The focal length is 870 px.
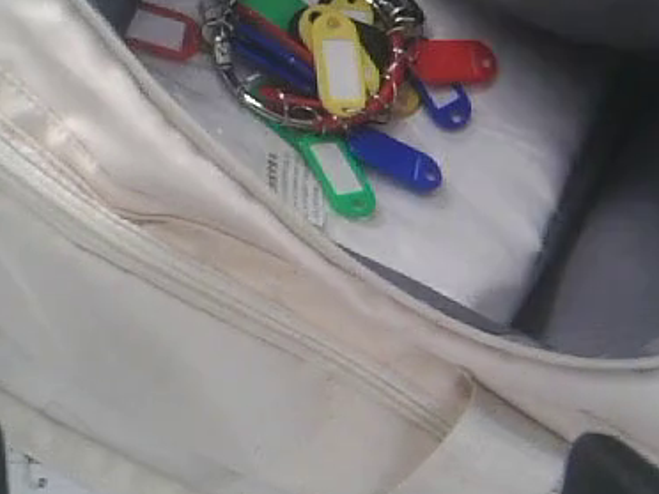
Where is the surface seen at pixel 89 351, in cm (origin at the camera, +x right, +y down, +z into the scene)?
(-8.7, 3.8, 31.4)

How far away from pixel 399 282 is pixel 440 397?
0.046 m

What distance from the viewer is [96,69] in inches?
10.54

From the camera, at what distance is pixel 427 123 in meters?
0.413

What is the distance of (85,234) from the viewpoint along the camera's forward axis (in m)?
0.269

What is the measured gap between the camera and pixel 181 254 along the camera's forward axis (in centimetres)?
27.6

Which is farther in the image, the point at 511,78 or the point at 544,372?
the point at 511,78

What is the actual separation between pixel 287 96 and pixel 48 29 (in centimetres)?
12.6

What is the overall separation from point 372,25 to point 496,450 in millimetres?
205

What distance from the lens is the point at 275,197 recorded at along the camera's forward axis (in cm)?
25.3

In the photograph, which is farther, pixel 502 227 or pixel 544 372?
pixel 502 227

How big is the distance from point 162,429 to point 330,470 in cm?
7.1

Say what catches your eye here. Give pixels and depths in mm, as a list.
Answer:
- white panel [489, 206]: 405 mm
- key tags [330, 73]: 379 mm
- duffel bag [172, 312]: 285 mm

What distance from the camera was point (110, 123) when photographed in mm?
264

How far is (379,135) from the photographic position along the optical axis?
39.2 cm

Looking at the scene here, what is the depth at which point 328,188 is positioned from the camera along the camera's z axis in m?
0.368

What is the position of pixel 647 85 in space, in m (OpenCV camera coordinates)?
(0.147, -0.075, 0.416)
